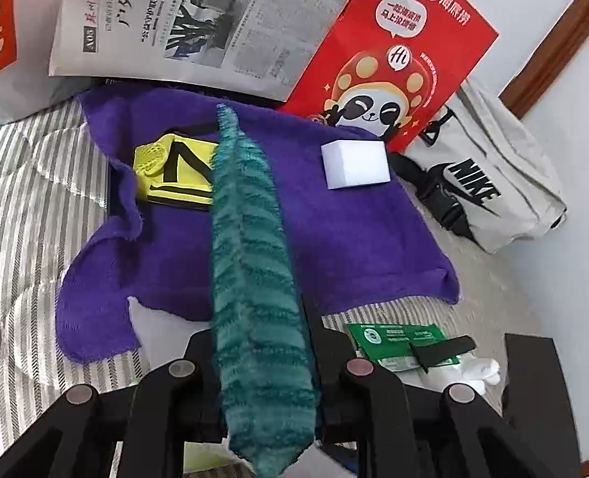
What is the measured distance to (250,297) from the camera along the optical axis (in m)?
0.08

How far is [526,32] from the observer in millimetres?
486

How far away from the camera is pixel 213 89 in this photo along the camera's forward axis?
0.31 m

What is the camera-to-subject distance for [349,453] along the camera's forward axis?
6.54 inches

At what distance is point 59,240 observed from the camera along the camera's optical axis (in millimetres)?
189

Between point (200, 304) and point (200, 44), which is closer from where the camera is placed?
point (200, 304)

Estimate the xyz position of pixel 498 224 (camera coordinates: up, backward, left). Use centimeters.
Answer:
(1.9, -49.0, -34.4)

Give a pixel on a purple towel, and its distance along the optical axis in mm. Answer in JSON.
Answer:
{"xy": [337, 235], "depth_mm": 335}

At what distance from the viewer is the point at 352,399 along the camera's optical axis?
3.00 inches

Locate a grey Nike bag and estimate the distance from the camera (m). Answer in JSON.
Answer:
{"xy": [492, 177], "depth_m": 0.462}

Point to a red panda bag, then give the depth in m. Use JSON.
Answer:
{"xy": [394, 57], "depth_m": 0.350}

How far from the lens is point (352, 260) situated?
1.066ft

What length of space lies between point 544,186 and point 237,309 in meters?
0.57

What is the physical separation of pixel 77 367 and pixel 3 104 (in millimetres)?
218

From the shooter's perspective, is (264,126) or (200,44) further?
(264,126)

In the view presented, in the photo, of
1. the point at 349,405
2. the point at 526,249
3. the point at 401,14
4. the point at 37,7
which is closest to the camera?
the point at 349,405

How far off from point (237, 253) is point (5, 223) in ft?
0.66

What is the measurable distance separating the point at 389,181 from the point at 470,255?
0.721ft

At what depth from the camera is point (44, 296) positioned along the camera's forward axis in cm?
16.4

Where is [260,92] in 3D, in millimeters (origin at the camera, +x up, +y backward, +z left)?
(158, -338, 35)
